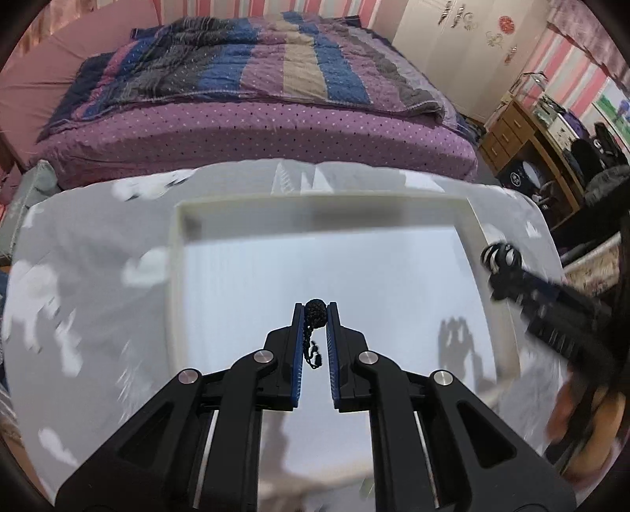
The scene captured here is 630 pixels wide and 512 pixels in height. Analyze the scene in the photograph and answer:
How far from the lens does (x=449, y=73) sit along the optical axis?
1628mm

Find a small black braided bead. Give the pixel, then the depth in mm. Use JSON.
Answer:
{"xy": [316, 315], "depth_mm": 114}

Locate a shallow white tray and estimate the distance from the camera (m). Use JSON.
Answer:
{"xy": [323, 202], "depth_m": 0.220}

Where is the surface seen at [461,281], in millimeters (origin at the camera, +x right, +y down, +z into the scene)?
(173, 35, 248)

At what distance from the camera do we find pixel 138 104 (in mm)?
618

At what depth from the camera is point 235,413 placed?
0.048 meters

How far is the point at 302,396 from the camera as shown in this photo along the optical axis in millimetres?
169

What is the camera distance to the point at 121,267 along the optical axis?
0.175 m

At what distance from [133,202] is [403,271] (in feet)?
0.964

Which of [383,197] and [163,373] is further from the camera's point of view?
[383,197]

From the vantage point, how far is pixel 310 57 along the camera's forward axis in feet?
2.900

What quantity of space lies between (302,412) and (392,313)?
0.120 meters

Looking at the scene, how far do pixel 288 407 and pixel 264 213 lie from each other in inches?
6.87

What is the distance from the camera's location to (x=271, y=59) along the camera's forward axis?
816mm

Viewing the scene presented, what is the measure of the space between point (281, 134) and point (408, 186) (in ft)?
1.991

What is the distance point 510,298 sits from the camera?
5.91 inches

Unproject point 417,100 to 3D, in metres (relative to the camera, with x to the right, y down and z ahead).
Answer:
(0.425, -0.625, 0.801)

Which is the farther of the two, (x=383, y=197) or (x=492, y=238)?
(x=492, y=238)

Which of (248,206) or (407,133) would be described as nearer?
(248,206)
